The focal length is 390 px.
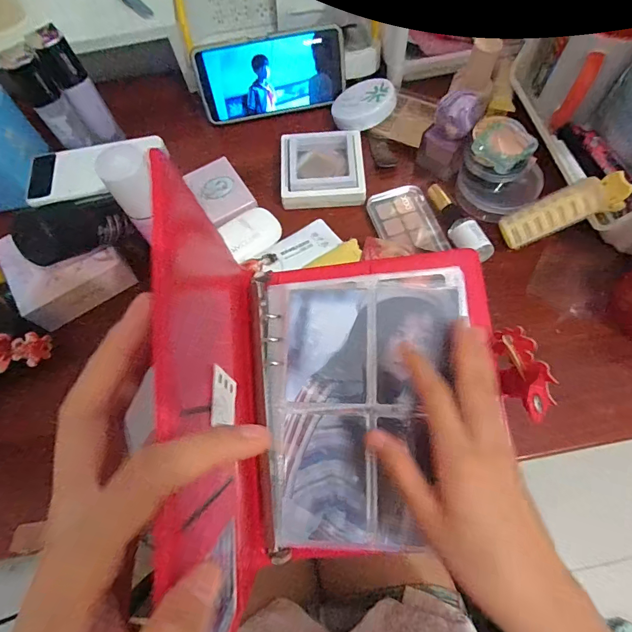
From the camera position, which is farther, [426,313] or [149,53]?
[149,53]

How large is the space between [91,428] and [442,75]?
0.52 m

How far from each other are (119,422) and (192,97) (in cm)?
47.7

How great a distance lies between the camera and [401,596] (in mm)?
463

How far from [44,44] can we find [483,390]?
47.3 centimetres

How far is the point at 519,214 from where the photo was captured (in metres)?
0.37

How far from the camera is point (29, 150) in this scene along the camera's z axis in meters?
0.43

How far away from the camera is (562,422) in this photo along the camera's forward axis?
0.33 m

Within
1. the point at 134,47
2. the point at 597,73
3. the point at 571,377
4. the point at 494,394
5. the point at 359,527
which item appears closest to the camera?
the point at 494,394

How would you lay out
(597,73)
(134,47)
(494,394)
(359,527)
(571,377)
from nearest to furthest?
1. (494,394)
2. (359,527)
3. (571,377)
4. (597,73)
5. (134,47)

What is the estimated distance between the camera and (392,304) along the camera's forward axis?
0.995 feet

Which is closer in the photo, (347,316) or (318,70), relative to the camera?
(347,316)

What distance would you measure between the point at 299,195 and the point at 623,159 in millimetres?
334

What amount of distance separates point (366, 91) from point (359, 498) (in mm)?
419

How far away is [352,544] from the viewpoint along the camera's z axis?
0.28m

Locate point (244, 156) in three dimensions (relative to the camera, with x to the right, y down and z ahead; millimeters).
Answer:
(-92, -204, 498)

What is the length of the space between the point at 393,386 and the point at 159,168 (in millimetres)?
213

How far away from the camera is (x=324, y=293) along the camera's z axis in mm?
310

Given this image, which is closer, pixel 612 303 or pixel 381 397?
pixel 381 397

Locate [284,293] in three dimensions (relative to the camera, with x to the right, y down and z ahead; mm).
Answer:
(-25, -18, 318)

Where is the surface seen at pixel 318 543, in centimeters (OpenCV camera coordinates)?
(0.2, 16.3, 28.1)

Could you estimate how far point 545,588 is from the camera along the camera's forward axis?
0.686ft

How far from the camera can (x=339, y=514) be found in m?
0.28
